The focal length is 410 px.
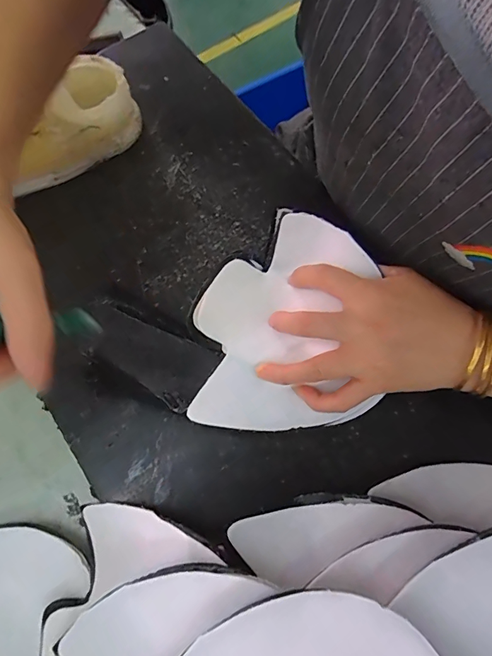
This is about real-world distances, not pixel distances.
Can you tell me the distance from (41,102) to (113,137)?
0.15 meters

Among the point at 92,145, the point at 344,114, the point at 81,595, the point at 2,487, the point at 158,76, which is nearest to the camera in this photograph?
the point at 344,114

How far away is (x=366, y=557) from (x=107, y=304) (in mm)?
254

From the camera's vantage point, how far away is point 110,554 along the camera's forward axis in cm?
26.9

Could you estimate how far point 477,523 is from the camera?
263 millimetres

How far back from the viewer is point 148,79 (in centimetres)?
41.8

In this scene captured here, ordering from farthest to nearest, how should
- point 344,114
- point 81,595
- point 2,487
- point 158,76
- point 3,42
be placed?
1. point 158,76
2. point 2,487
3. point 81,595
4. point 344,114
5. point 3,42

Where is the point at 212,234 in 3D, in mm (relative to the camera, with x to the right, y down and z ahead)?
(-29, -82, 358)

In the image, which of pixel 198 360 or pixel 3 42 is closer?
pixel 3 42

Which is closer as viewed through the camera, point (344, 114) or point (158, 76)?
point (344, 114)

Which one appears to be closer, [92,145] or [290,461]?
[290,461]

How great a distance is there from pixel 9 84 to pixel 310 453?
287 mm

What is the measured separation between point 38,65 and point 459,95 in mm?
213

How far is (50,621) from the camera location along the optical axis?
10.18 inches

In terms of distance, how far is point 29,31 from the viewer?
8.21 inches

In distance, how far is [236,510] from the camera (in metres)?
0.28

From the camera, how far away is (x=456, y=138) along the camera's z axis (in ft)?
0.61

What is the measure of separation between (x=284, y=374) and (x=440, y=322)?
0.10m

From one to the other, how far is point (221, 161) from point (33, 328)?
0.864 ft

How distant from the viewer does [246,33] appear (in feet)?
4.88

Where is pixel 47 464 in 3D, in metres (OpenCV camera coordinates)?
(-0.158, 0.109, 0.322)

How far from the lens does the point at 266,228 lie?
356 mm

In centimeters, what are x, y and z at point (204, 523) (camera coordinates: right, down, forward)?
(-2.8, 13.1, 27.3)
